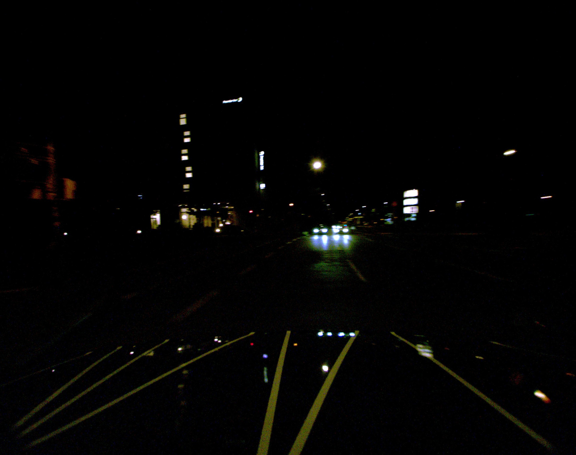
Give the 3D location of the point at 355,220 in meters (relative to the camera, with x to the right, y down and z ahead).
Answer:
(18.63, -2.59, 56.66)

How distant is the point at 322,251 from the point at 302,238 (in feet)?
37.5

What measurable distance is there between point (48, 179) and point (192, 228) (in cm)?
2985

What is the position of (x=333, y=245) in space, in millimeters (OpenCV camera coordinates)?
(3177, 1125, 14571)

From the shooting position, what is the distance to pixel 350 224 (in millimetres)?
74151

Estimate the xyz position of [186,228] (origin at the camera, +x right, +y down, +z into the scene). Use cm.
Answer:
(-1450, -12, 2850)

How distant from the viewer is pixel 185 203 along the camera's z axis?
30087 millimetres

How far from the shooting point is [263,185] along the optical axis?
32598 millimetres

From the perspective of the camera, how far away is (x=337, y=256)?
32.6 feet

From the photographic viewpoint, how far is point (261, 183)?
3343 centimetres

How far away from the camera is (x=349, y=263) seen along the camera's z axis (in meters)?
8.16

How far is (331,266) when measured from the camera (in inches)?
306

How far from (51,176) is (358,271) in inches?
358

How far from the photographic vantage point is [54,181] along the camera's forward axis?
5.32m

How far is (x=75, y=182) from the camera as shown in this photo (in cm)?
2474
